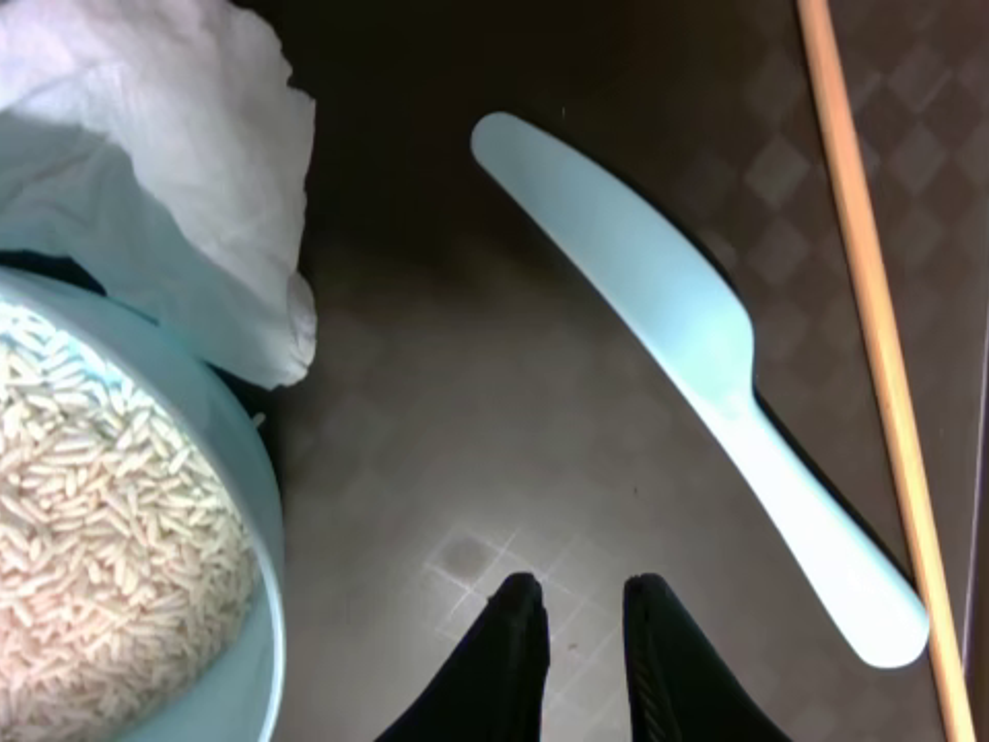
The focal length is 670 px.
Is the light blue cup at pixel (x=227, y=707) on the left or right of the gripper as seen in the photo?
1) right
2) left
2)
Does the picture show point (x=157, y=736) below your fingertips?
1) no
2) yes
2)
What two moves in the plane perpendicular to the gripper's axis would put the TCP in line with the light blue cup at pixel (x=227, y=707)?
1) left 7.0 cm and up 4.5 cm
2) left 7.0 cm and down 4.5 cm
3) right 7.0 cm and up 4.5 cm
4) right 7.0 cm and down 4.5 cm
2)
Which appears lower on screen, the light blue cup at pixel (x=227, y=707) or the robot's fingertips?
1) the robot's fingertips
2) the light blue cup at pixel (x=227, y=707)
2)
